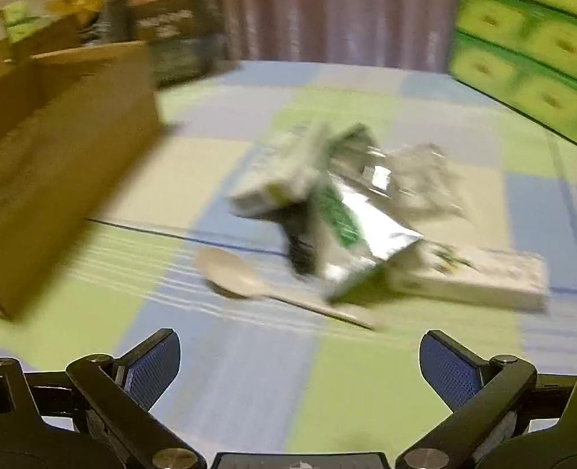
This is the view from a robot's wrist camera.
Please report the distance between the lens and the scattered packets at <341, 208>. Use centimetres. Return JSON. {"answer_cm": 33.5}
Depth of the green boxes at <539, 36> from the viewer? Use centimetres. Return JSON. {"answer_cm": 44.9}
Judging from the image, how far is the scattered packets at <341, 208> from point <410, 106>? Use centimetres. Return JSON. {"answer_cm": 30.0}
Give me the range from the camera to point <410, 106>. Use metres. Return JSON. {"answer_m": 0.558}
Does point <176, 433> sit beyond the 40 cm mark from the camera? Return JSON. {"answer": false}
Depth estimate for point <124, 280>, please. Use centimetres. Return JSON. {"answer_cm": 35.3}
